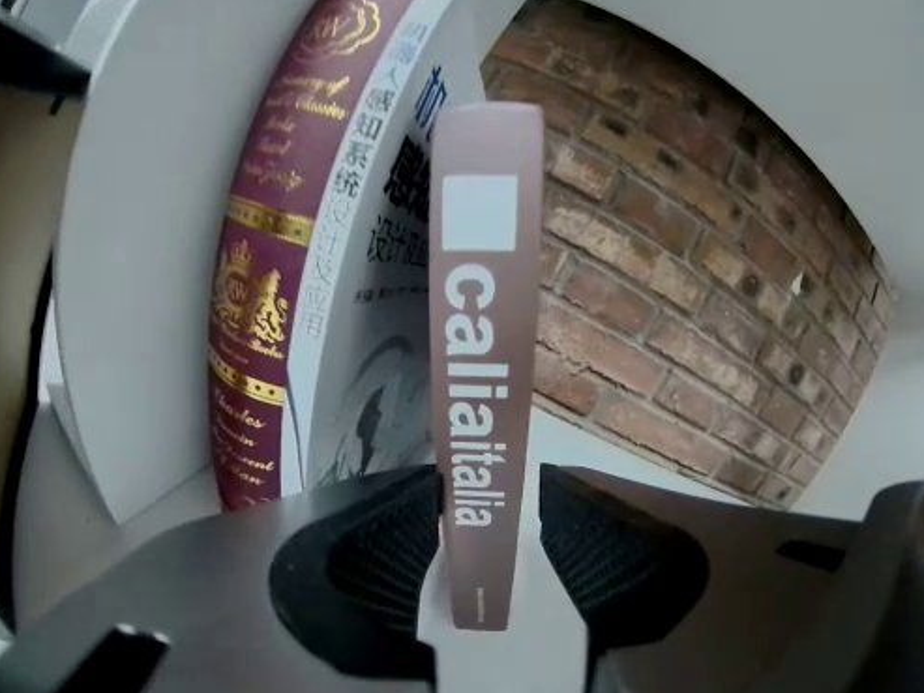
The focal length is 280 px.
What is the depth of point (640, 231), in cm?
30.2
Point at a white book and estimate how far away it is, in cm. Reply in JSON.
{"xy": [362, 274], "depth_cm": 8.2}
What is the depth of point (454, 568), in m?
0.10
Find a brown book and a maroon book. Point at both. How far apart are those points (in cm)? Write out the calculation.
Brown book: at (480, 311), depth ≈ 7.9 cm
Maroon book: at (261, 311), depth ≈ 8.1 cm
Offset across the image ≈ 7.4 cm
Depth offset = 8.1 - 7.9 = 0.2 cm
Distance = √(offset across the image² + depth offset²) = √(7.4² + 0.2²) = 7.4 cm
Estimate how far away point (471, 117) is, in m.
0.07
